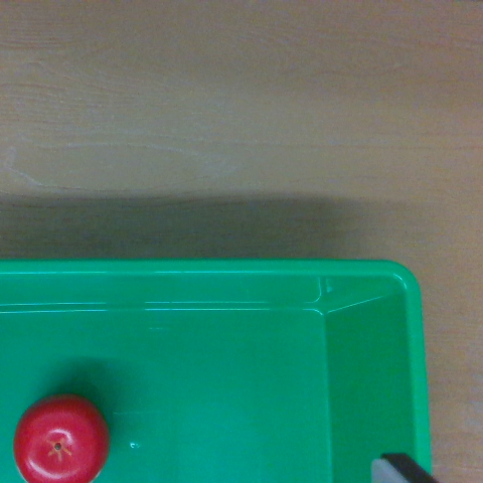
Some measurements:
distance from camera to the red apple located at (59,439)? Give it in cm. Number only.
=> 46.5
